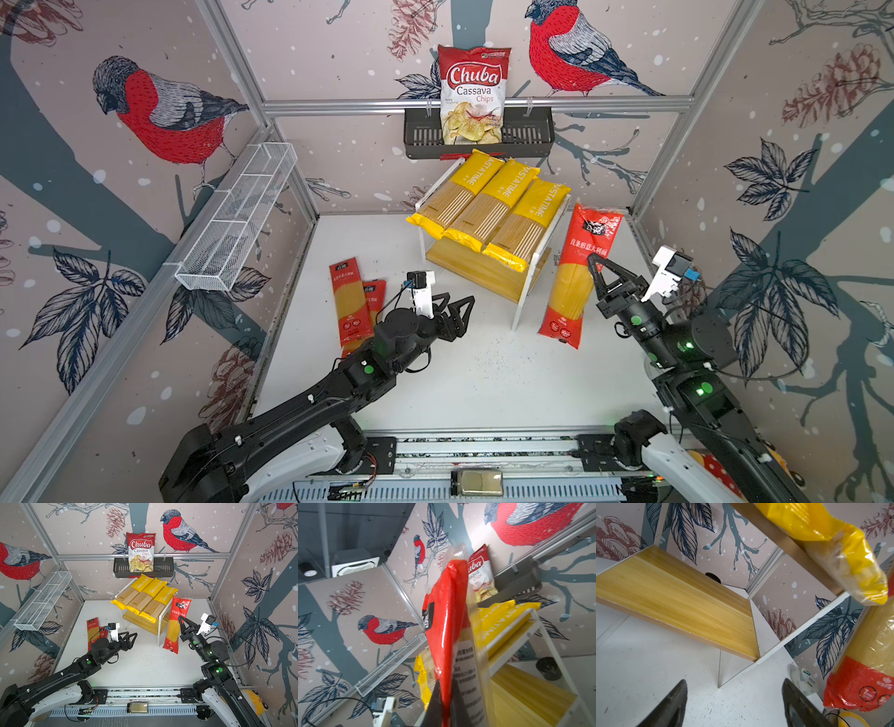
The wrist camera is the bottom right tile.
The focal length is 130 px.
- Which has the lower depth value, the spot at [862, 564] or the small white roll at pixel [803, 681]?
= spot at [862, 564]
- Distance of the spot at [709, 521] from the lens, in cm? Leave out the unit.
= 50
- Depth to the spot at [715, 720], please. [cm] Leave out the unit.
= 29
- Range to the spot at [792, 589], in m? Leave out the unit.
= 0.74
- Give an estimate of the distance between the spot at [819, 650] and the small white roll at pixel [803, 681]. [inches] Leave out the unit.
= 8
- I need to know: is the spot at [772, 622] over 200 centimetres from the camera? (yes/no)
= No.
